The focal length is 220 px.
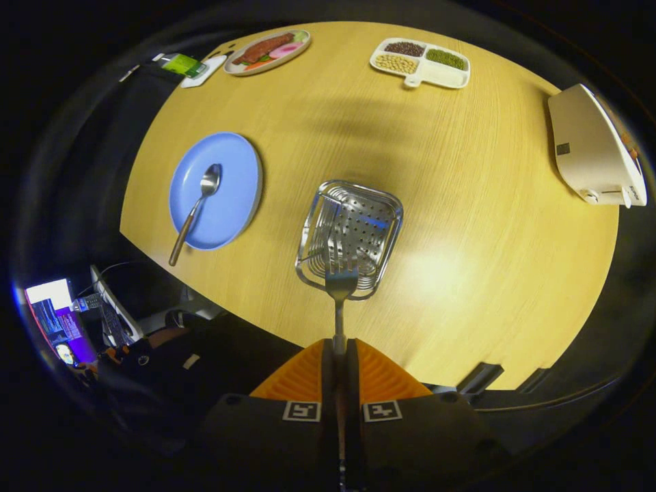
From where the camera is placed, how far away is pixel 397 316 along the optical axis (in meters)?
0.272

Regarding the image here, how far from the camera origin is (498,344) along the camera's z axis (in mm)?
223

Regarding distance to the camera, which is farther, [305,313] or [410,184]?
[305,313]

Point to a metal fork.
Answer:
[342, 287]

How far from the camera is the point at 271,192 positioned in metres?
0.305

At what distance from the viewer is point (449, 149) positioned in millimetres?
224

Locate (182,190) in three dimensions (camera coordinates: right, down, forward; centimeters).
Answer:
(-27.0, -12.0, 33.9)

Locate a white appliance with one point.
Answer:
[594, 147]

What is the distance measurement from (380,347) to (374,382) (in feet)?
0.755

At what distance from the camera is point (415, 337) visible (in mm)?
267

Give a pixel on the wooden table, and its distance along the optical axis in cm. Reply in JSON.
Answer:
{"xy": [480, 204], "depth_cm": 22.0}

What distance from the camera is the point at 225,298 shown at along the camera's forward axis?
0.353 metres

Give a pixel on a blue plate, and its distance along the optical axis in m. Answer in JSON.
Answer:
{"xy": [234, 198], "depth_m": 0.315}

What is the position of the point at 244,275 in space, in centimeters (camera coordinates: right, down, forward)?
(-13.3, 5.1, 33.4)

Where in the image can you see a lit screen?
(53, 318)

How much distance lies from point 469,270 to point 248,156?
0.354 metres

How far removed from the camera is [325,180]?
0.924 feet

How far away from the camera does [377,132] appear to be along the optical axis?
25.1 centimetres

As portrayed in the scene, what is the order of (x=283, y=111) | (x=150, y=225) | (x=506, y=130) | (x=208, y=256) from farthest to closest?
1. (x=150, y=225)
2. (x=208, y=256)
3. (x=283, y=111)
4. (x=506, y=130)

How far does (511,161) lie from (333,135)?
244mm

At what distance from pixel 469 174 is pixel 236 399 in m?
0.311

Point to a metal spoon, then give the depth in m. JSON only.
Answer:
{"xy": [195, 212], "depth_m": 0.327}
